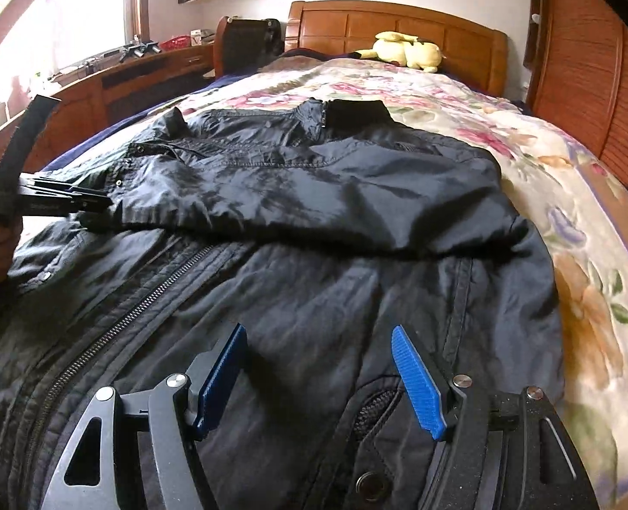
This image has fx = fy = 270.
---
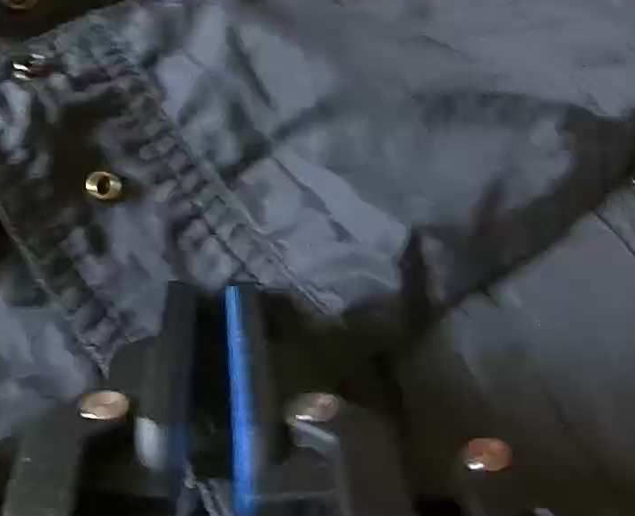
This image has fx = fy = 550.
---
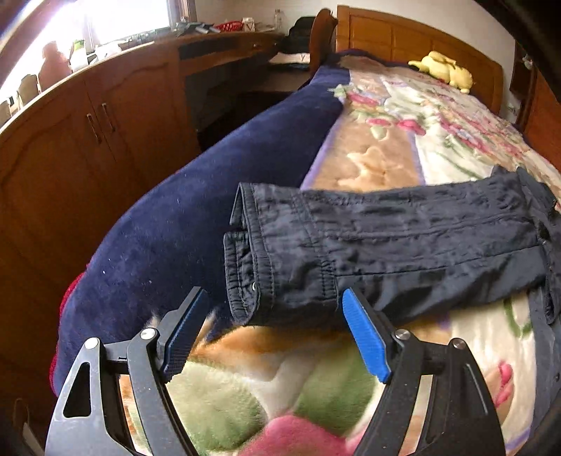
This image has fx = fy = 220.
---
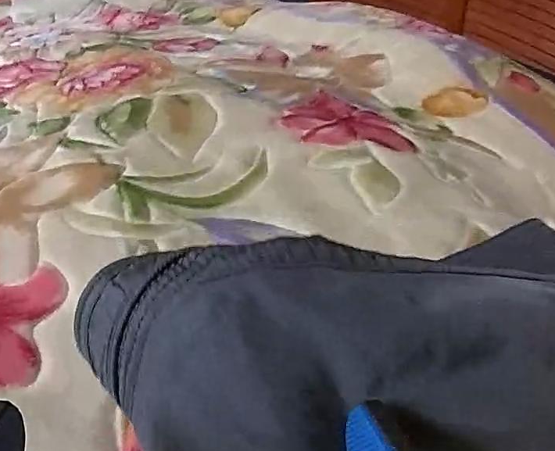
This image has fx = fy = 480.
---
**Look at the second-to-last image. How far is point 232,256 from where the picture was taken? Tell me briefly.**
Close to 13.7 cm.

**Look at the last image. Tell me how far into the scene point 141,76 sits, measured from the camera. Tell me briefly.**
The camera is 54.1 cm from point 141,76.

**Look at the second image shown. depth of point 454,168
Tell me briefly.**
Somewhere near 13.3 cm.

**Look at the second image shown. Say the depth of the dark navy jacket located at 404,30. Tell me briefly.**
Approximately 16.0 cm.

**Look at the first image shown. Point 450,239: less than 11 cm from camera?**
No.

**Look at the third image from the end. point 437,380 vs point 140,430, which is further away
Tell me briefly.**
It's point 437,380.

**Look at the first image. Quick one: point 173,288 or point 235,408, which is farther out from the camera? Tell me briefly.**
Point 173,288, I'd say.

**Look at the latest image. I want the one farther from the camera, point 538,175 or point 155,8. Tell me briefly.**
My answer is point 155,8.

